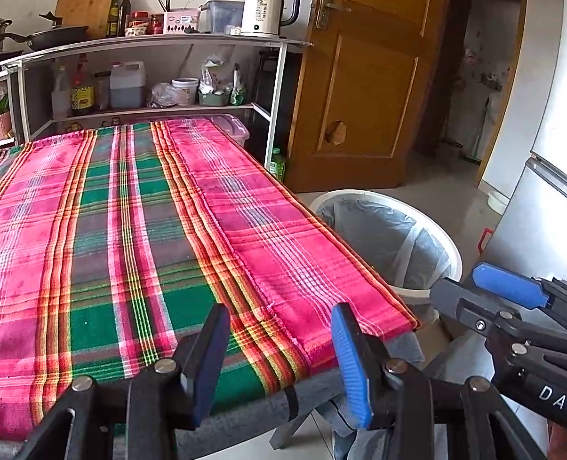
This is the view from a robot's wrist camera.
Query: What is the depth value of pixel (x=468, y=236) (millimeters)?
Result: Roughly 1427 millimeters from the viewpoint.
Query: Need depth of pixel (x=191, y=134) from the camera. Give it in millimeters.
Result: Close to 487 millimeters.
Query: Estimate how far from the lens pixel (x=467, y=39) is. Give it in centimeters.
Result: I'd say 212.2 centimeters.
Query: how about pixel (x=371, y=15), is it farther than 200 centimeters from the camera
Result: No.
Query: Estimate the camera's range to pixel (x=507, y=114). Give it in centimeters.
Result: I'd say 172.1 centimeters.
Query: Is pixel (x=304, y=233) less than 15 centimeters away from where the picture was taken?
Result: No.
